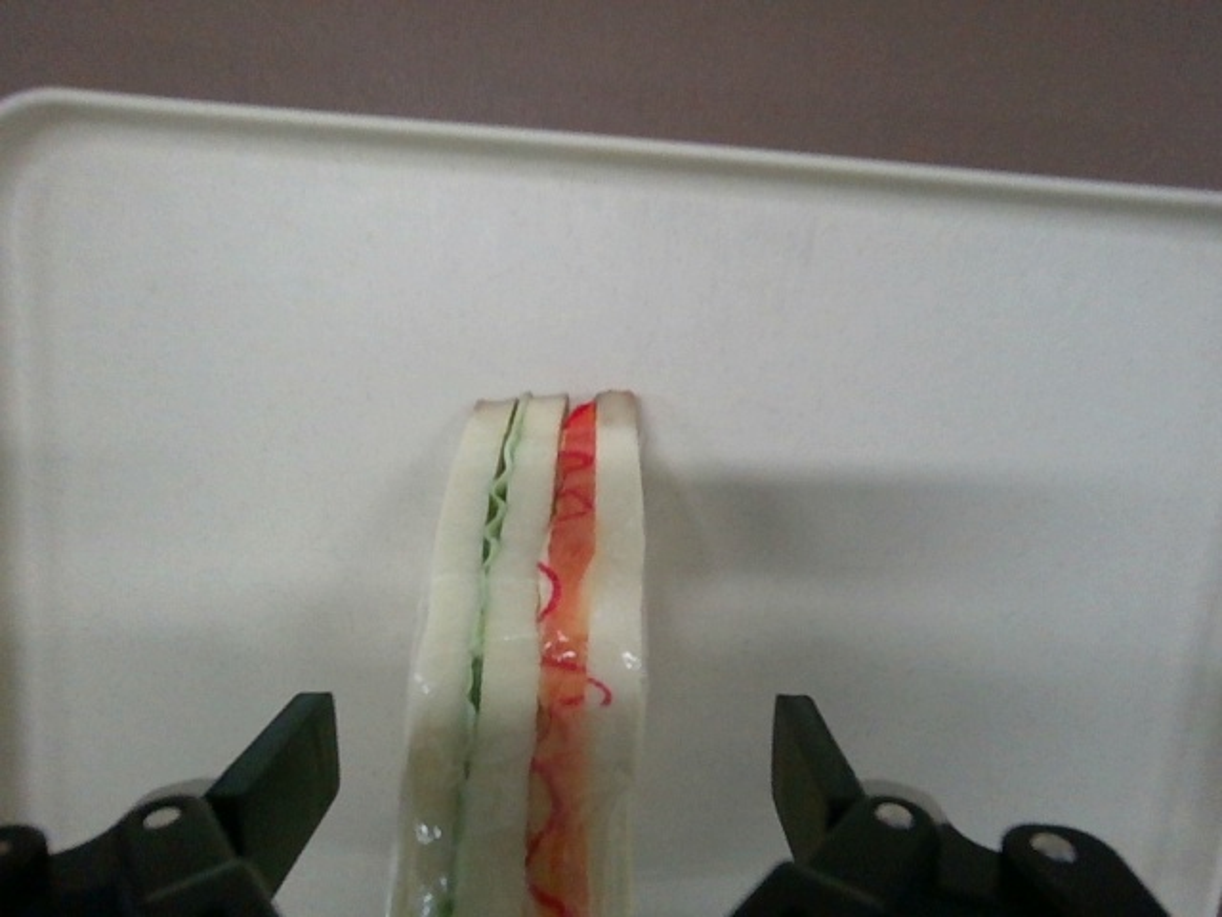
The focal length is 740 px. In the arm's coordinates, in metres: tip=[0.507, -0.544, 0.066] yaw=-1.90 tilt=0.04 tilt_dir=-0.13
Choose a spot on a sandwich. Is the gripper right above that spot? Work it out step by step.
Sandwich: at (539, 650)
Going straight down, the gripper lands at: (561, 705)
Error right in the image ≈ -0.003 m
Error up in the image ≈ 0.020 m
Image right, in the arm's axes = (cos(yaw), sin(yaw)) = (cos(-1.90), sin(-1.90)) = (-0.323, -0.946)
Image up, in the arm's axes = (-sin(yaw), cos(yaw)) = (0.946, -0.323)
Move = error right × image right + error up × image up = -0.003 × (-0.323, -0.946) + 0.020 × (0.946, -0.323) = (0.020, -0.004) m
Target = tip + move = (0.507, -0.544) + (0.020, -0.004) = (0.527, -0.548) m
Distance to move = √(0.020² + (-0.004)²) = 0.02040 m
Lined up (within 0.02 m)? 0.02040 ≥ 0.02, so no
